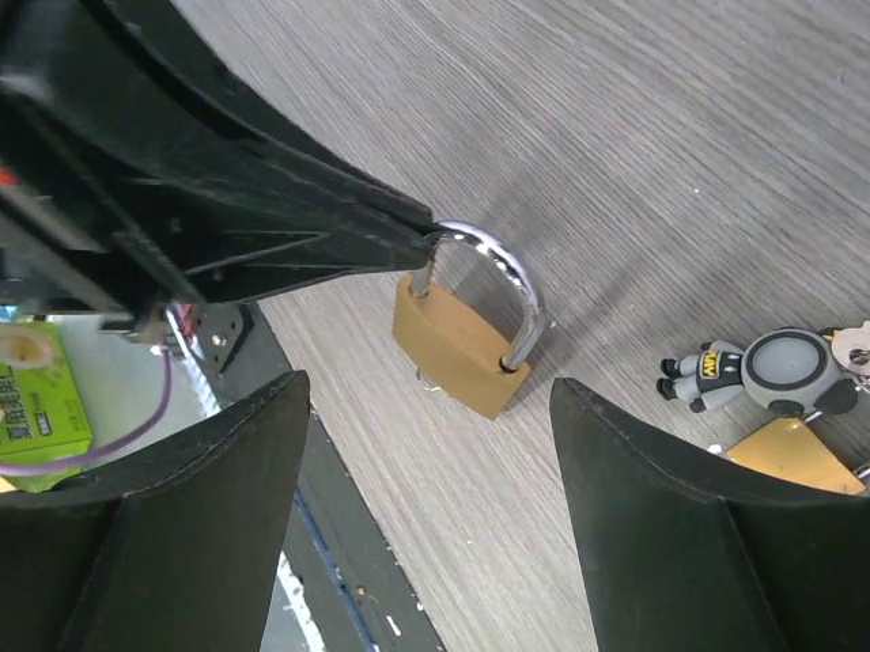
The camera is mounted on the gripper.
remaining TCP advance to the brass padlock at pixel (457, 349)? 5.0 centimetres
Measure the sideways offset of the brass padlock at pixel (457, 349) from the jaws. 1.1 centimetres right
